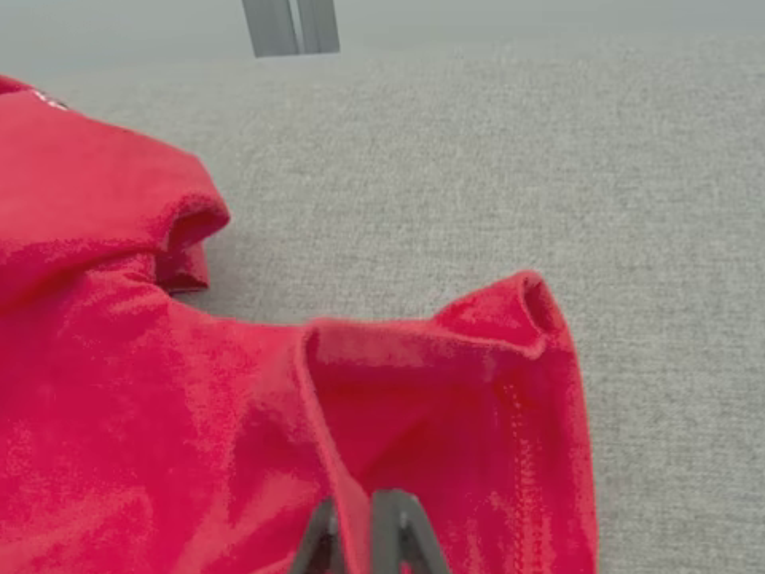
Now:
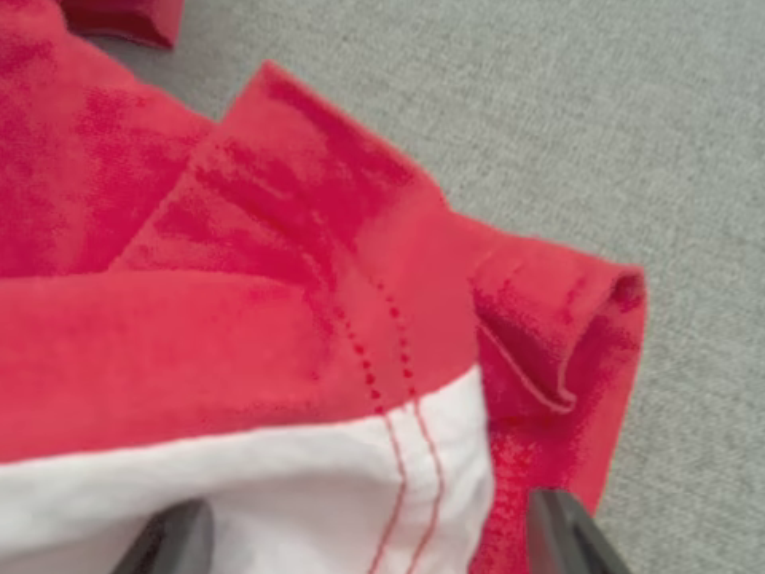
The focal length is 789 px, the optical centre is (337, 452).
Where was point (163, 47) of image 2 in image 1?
[203, 287]
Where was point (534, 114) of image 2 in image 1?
[459, 237]
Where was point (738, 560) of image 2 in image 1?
[702, 468]
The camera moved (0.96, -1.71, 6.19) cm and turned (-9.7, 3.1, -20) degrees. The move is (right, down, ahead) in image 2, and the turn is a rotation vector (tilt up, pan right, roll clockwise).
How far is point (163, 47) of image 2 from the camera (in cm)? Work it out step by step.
In image 1: (203, 287)
Lens distortion: small
Without the rotation = (203, 287) rotated by (9.7, -3.1, 20) degrees = (244, 95)
Disparity in x = 244 - 163 = 81 px
Pixels from centre = 244 - 337 = -93 px
Depth = (focal length * move right - pixels from centre * move ahead) / disparity = (789 * 0.96 - (-93) * 6.19) / 81 = (757.44 - (-575.67)) / 81 = 1333.11 / 81 = 16.5 cm
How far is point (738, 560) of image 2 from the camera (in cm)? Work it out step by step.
In image 1: (702, 468)
Lens distortion: small
Without the rotation = (702, 468) rotated by (9.7, -3.1, 20) degrees = (648, 452)
Disparity in y = 452 - 560 = -108 px
Pixels from centre = 452 - 452 = 0 px
Depth = (focal length * move down - pixels from centre * move ahead) / disparity = (789 * (-1.71) - 0 * 6.19) / (-108) = (-1349.19 - 0) / (-108) = -1349.19 / (-108) = 12.5 cm
